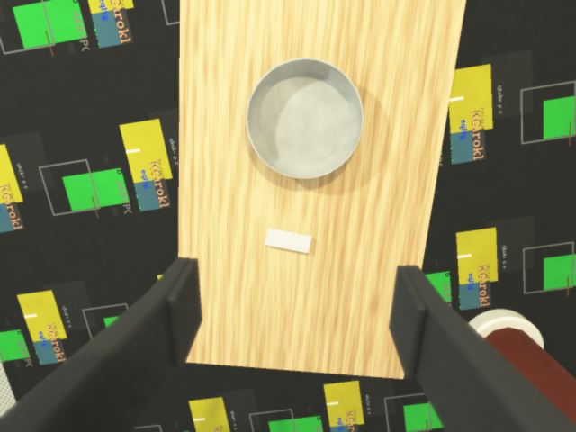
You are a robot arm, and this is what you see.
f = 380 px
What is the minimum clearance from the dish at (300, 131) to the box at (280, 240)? 7 cm
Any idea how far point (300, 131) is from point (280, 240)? 12 cm
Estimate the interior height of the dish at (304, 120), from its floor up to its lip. 2 cm
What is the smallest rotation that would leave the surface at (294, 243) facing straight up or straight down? 0°
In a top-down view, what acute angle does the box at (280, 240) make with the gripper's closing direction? 10°
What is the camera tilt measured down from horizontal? 76°
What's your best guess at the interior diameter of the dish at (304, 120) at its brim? 12 cm
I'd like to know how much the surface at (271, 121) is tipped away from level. 0°
